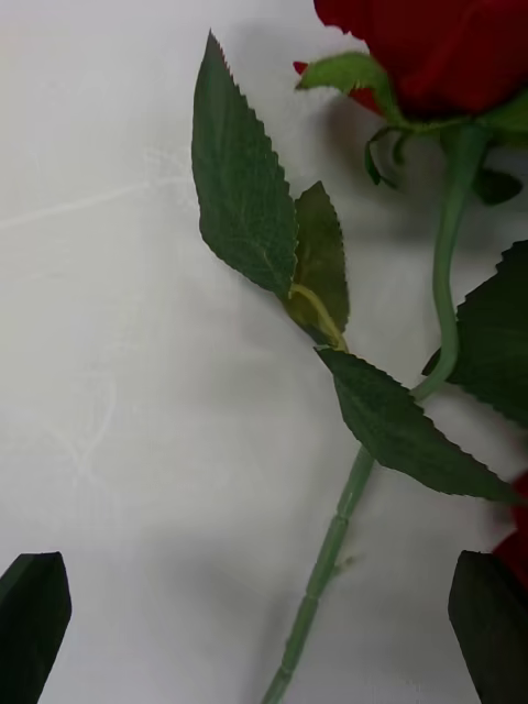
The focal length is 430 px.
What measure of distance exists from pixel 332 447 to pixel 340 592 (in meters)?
0.06

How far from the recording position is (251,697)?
6.77 inches

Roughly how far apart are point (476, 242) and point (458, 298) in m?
0.02

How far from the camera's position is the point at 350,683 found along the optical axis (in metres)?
0.17

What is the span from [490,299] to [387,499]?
3.04 inches

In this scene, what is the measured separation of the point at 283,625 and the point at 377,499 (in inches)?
2.50

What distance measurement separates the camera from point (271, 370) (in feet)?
0.50

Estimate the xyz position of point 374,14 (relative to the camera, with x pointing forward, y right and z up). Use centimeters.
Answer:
(9.1, 2.4, 7.2)

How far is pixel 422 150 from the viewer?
0.14 metres

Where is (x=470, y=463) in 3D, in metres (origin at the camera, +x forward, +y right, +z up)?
(0.091, 0.044, -0.024)

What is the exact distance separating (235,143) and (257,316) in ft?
0.19

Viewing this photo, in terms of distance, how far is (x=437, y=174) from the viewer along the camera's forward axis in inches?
5.37

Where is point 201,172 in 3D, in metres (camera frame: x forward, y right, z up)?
(0.122, -0.017, 0.051)

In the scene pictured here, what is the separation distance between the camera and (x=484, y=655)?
0.277ft

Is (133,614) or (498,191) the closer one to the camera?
(498,191)

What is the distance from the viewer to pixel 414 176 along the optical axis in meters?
0.14

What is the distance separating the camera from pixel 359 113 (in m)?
0.14

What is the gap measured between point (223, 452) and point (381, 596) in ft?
0.26

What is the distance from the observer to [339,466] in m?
0.15

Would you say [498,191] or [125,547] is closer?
[498,191]
